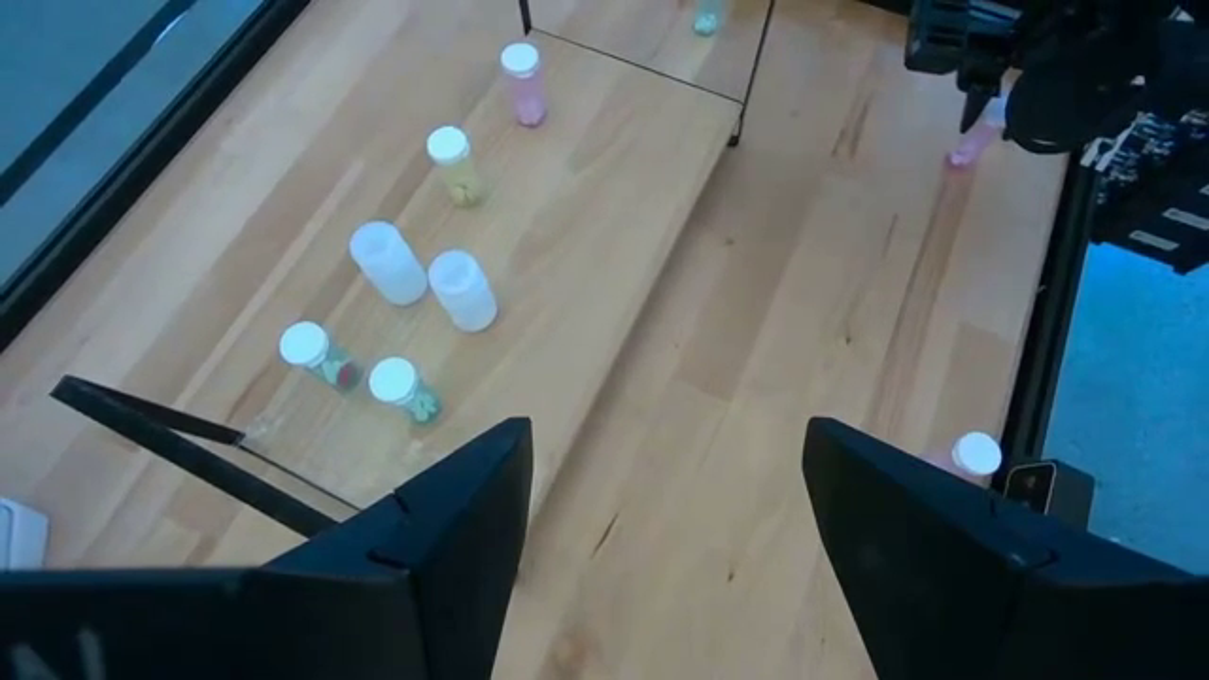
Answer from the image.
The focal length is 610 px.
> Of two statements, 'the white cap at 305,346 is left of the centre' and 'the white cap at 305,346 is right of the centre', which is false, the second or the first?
the second
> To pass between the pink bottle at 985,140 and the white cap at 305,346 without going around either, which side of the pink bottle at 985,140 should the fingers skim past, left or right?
left
